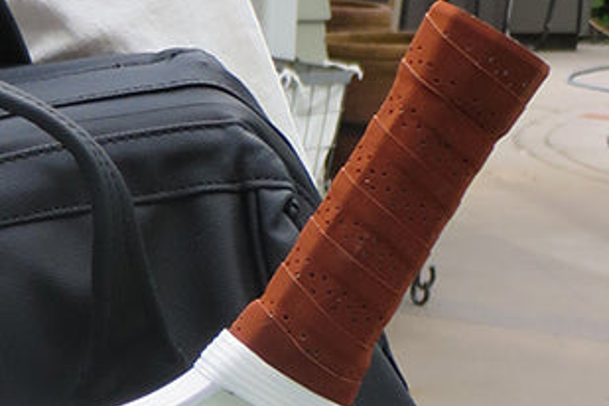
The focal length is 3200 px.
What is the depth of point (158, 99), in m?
1.062
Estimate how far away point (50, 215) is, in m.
1.035
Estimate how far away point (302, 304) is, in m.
0.973
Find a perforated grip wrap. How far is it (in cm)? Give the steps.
Position in the image: (391, 202)
Edge pixels: (288, 375), (493, 28)
Apparent size = sqrt((493 - 288)**2 + (375 - 28)**2) = 403 px
True size ~ 12.3 cm
Distance = focal length * true size / apparent size = 3200 * 12.3 / 403 = 97.7 cm
